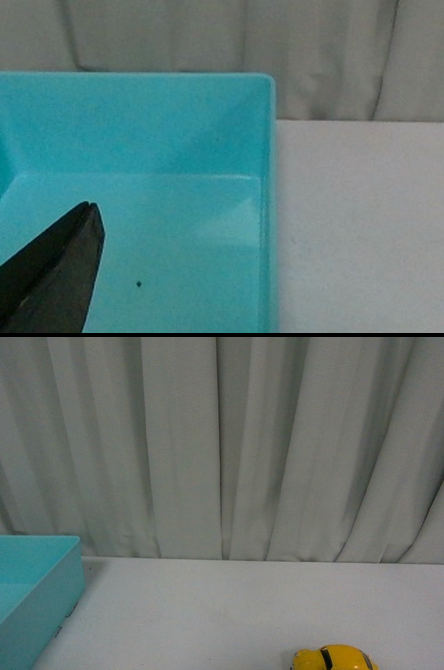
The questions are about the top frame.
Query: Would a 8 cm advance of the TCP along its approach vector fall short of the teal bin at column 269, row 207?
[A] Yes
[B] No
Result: [A] Yes
